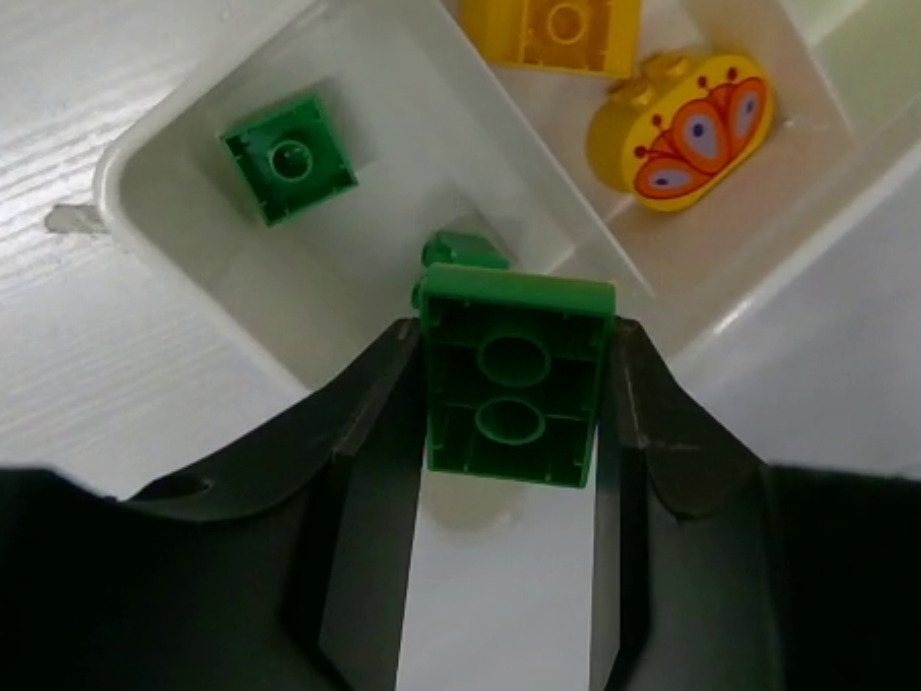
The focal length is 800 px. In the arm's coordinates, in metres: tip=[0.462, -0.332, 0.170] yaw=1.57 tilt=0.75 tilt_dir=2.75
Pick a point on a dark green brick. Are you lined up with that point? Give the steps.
Dark green brick: at (511, 403)
Spot straight below the gripper: (494, 340)
Error right in the picture ≈ 0.000 m
Error up in the picture ≈ -0.009 m
Picture right, in the arm's axes = (cos(yaw), sin(yaw)) = (cos(1.57), sin(1.57)) = (0.001, 1.000)
Picture up, in the arm's axes = (-sin(yaw), cos(yaw)) = (-1.000, 0.001)
Move = error right × picture right + error up × picture up = 0.000 × (0.001, 1.000) + (-0.009) × (-1.000, 0.001) = (0.009, 0.000) m
Goal = tip + move = (0.462, -0.332) + (0.009, 0.000) = (0.471, -0.332) m
Length of the move = √(0.009² + 0.000²) = 0.009 m
Lined up (within 0.02 m)? 0.009 < 0.02, so yes
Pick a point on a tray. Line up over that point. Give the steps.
Tray: at (226, 271)
Spot straight below the gripper: (494, 340)
Error right in the picture ≈ -0.048 m
Error up in the picture ≈ 0.003 m
Picture right, in the arm's axes = (cos(yaw), sin(yaw)) = (cos(1.57), sin(1.57)) = (0.001, 1.000)
Picture up, in the arm's axes = (-sin(yaw), cos(yaw)) = (-1.000, 0.001)
Move = error right × picture right + error up × picture up = -0.048 × (0.001, 1.000) + 0.003 × (-1.000, 0.001) = (-0.003, -0.048) m
Goal = tip + move = (0.462, -0.332) + (-0.003, -0.048) = (0.459, -0.380) m
Length of the move = √((-0.003)² + (-0.048)²) = 0.048 m
Lined up before the move (within 0.02 m)? 0.048 ≥ 0.02, so no
